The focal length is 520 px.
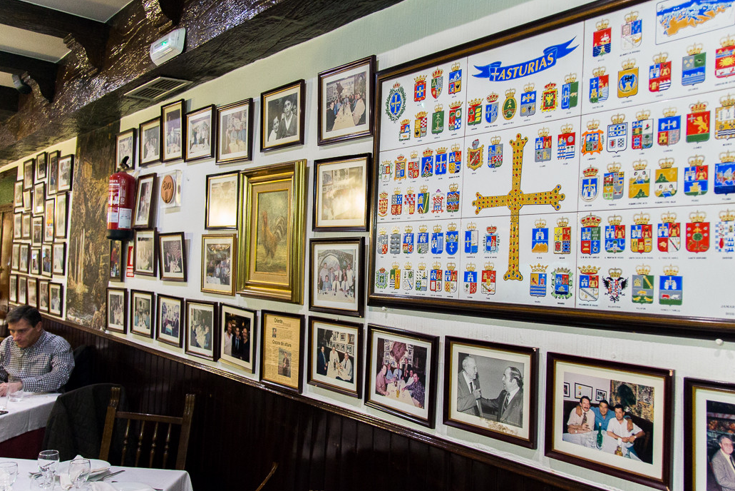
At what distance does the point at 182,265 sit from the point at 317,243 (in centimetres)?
150

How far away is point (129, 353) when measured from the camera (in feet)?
14.2

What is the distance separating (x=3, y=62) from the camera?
15.8 ft

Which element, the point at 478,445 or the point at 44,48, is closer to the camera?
the point at 478,445

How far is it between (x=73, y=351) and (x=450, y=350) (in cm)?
392

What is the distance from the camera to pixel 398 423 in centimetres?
225

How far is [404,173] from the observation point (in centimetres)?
225

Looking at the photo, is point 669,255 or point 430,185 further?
point 430,185

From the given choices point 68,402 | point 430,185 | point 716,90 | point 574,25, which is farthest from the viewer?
point 68,402

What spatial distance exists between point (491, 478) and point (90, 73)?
4.28 metres

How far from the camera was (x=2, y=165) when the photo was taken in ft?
25.7

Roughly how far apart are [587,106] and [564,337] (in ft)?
2.51

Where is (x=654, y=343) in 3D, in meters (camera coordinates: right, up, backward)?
(0.85, -0.29, -1.55)

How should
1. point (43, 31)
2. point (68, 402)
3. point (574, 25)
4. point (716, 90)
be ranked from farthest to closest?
1. point (43, 31)
2. point (68, 402)
3. point (574, 25)
4. point (716, 90)

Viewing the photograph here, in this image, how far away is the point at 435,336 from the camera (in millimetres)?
2124

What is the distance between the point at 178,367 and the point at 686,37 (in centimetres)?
348

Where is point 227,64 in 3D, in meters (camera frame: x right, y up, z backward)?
(-0.87, 1.13, -3.28)

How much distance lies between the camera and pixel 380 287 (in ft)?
7.65

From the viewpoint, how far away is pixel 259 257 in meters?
3.04

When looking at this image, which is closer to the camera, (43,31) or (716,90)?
(716,90)

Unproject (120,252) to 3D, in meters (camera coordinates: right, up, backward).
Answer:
(-2.14, -0.06, -4.54)

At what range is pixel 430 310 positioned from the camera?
212 centimetres

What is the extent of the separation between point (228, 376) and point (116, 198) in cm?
197
